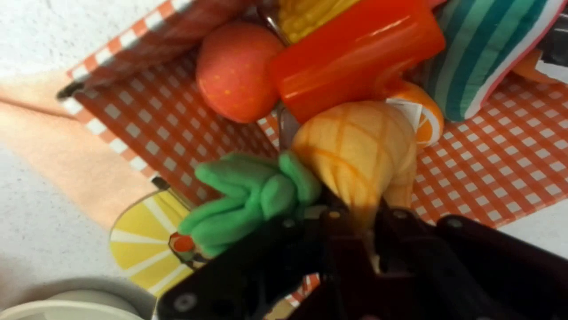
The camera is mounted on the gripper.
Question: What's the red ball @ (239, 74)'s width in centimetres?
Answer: 3.6

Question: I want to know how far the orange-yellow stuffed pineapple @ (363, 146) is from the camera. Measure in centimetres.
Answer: 13.6

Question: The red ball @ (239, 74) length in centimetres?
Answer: 5.1

